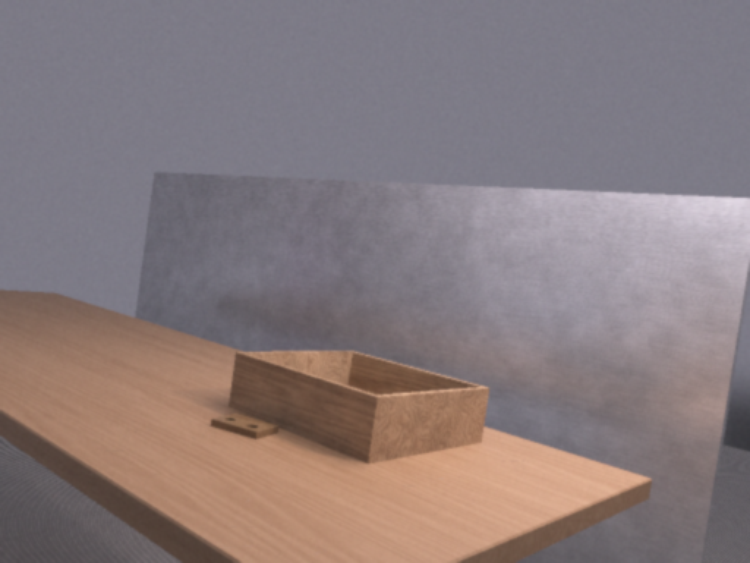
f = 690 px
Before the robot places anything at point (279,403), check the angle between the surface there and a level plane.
Roughly 90 degrees.
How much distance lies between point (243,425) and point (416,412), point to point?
Roughly 22.1 cm.
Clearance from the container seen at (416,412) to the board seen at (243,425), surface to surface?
Roughly 2.0 cm.
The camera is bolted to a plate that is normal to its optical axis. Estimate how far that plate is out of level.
Roughly 88 degrees.
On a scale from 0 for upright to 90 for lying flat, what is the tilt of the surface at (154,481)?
Roughly 90 degrees.
